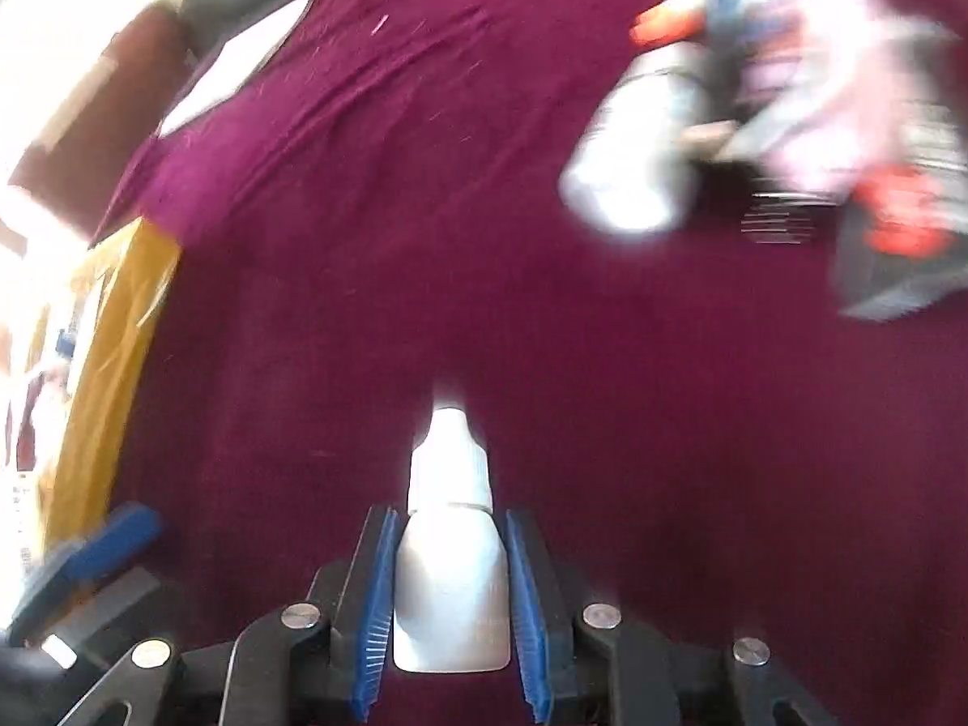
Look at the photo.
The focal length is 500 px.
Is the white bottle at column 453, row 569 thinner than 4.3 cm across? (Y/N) Y
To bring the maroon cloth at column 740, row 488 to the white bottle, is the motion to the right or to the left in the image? left
